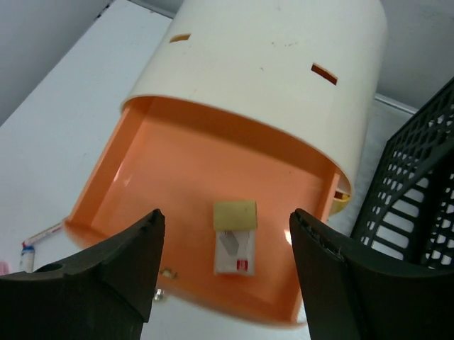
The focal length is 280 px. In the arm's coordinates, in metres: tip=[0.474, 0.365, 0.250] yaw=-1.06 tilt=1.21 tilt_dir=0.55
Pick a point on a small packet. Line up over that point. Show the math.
Small packet: at (235, 234)
Where the gripper would land: (236, 235)
Offset right in the image ≈ -0.001 m
Offset up in the image ≈ 0.000 m
Image right, in the arm's axes = (cos(yaw), sin(yaw)) = (cos(-1.06), sin(-1.06)) = (0.489, -0.872)
Image up, in the arm's axes = (-sin(yaw), cos(yaw)) = (0.872, 0.489)
Move = offset right * image right + offset up * image up = -0.001 * (0.489, -0.872) + 0.000 * (0.872, 0.489) = (0.000, 0.001) m
Goal = tip + move = (0.474, 0.365) + (0.000, 0.001) = (0.474, 0.366) m
Distance to move = sqrt(0.000^2 + 0.001^2) = 0.001 m
Already lined up (within 0.02 m)? 0.001 < 0.02, so yes
